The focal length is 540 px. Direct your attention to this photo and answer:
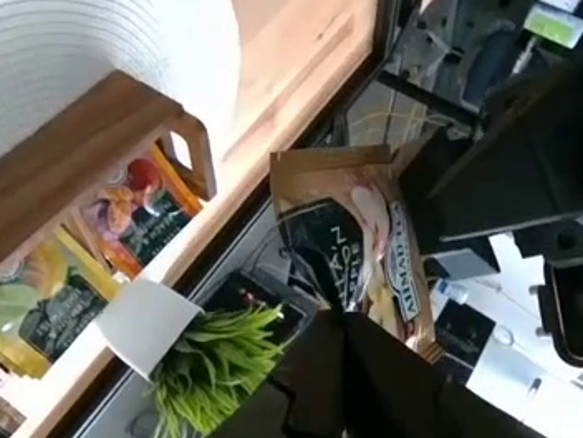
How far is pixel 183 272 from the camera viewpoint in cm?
53.1

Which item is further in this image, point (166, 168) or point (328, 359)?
point (166, 168)

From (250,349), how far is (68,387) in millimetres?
164

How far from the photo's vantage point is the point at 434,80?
3.619 m

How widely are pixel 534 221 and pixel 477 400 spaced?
99mm

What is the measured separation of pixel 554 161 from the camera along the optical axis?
0.151 metres

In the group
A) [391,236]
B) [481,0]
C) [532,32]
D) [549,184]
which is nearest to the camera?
[391,236]

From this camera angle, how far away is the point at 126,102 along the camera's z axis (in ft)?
1.016

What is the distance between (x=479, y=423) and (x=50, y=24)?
0.884ft

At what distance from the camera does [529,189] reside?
15.2 centimetres

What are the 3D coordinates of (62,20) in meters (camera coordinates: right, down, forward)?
(-0.112, -0.096, 0.265)

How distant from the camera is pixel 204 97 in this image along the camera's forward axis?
1.343ft

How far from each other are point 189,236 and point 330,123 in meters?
0.226

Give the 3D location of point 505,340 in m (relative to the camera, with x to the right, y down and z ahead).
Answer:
(1.673, 0.951, 4.107)

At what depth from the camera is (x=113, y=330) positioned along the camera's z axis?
0.427m

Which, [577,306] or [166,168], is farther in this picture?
[166,168]

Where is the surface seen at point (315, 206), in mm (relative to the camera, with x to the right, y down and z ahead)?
(5, -2, 107)

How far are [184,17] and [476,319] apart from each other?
3.937 meters

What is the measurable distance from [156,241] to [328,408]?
0.273 meters

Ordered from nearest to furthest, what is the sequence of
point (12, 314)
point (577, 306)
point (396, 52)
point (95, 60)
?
point (577, 306) < point (12, 314) < point (95, 60) < point (396, 52)

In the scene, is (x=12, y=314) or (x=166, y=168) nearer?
(x=12, y=314)

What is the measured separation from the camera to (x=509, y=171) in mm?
153

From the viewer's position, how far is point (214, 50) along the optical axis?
38.9 centimetres
